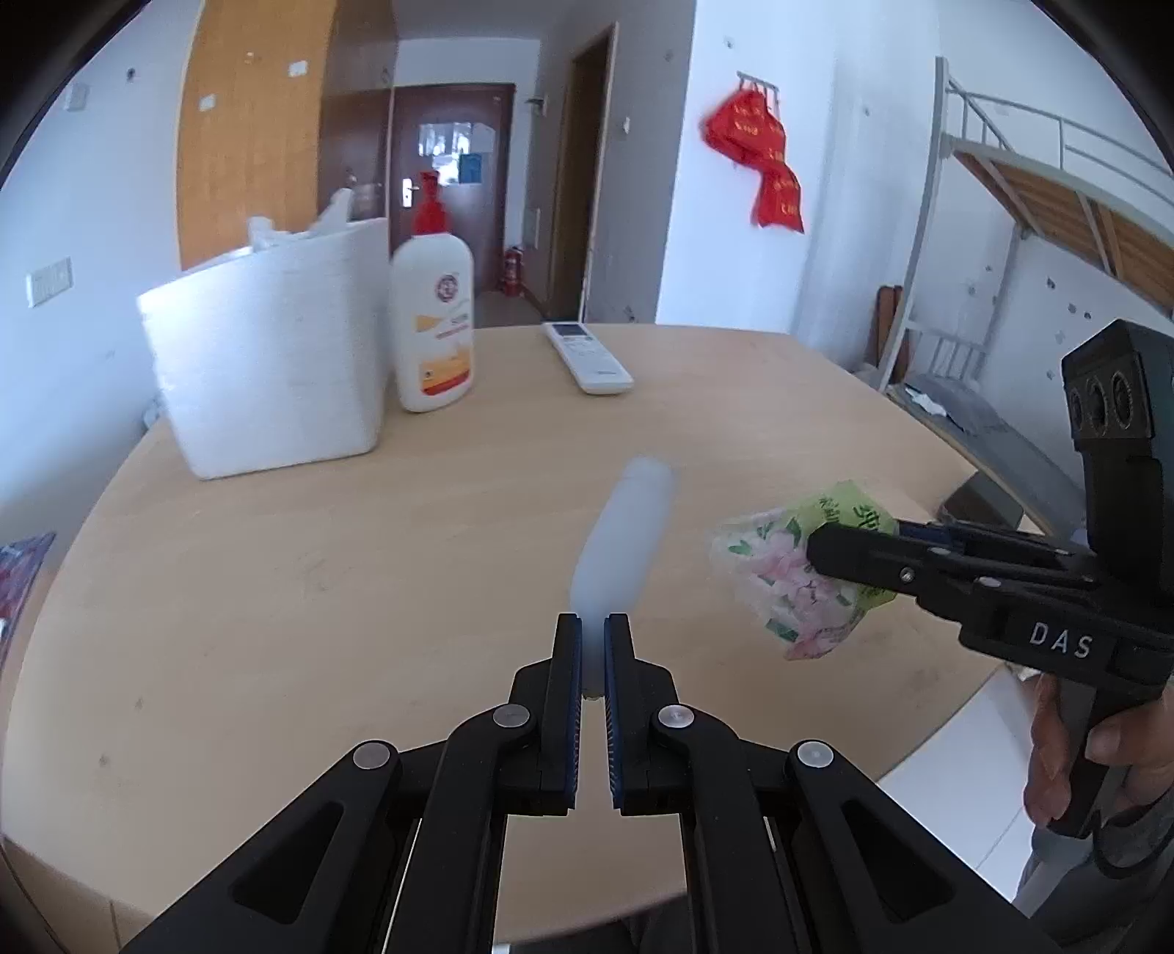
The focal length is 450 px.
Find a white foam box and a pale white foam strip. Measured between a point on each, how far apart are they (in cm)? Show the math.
White foam box: pixel (273, 352), depth ≈ 22.8 cm
Pale white foam strip: pixel (624, 536), depth ≈ 15.0 cm
Gap across the image ≈ 24.4 cm
Depth gap = 22.8 − 15.0 = 7.8 cm
Straight-line distance = √(gap across the image² + depth gap²) = √(24.4² + 7.8²) = 25.6 cm
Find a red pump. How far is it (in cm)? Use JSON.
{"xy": [429, 214], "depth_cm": 27.0}
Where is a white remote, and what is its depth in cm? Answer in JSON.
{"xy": [587, 354], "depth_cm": 42.8}
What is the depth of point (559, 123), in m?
2.199
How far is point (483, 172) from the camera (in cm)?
298.1
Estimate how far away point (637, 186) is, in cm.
156.6
